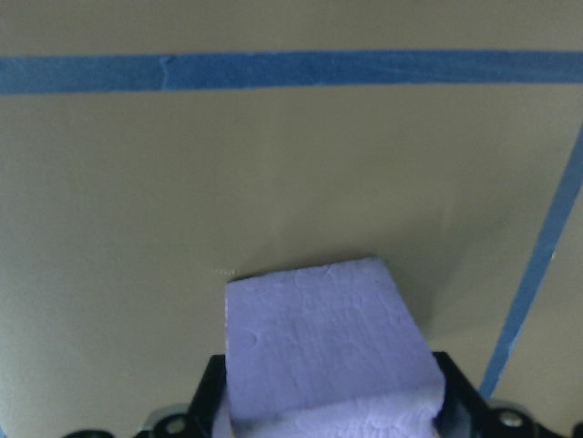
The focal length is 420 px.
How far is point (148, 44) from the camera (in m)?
0.118
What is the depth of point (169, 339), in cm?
17.9
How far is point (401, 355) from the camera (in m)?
0.126
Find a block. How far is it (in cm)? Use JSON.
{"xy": [322, 351], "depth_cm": 12.8}
